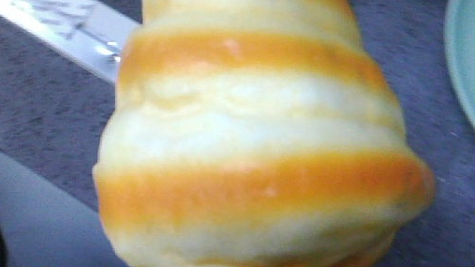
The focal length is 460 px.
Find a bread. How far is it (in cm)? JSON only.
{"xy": [259, 175], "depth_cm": 7.4}
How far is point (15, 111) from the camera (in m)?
0.311
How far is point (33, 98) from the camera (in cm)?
31.2
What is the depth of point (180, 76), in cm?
8.0
